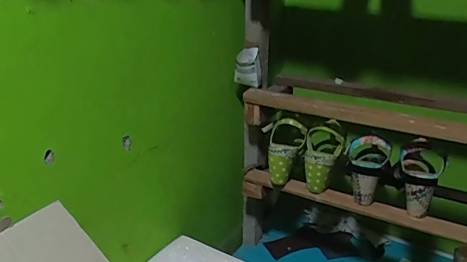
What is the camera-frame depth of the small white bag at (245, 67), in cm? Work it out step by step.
Edges: (252, 47), (250, 86)
Real size across the line of sight ≈ 8.7 cm
Size in pixels = √((252 - 250)² + (86 - 47)²) = 39 px
Focal length ≈ 420 px
Depth = focal length · real size / size in pixels = 420 · 8.7 / 39 = 93.7 cm
